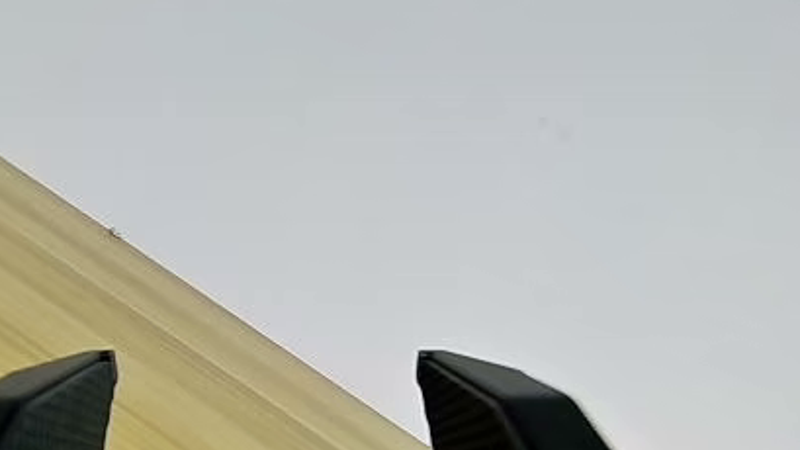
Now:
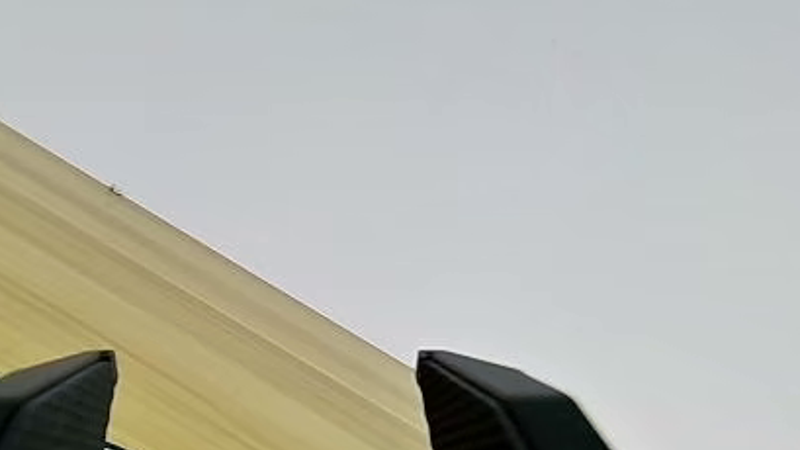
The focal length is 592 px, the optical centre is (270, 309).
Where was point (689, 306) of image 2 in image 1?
[666, 378]
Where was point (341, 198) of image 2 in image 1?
[332, 254]
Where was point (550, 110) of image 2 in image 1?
[535, 183]
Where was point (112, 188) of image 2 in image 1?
[111, 231]
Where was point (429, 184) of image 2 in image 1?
[417, 246]
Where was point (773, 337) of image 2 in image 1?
[747, 414]
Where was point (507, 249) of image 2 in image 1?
[491, 312]
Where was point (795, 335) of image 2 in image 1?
[768, 413]
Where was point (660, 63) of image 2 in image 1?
[640, 146]
